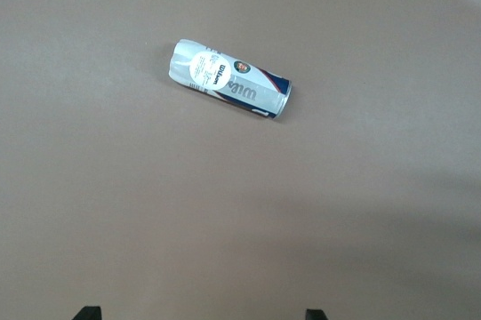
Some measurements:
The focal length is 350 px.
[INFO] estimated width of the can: 73 mm.
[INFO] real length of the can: 208 mm.
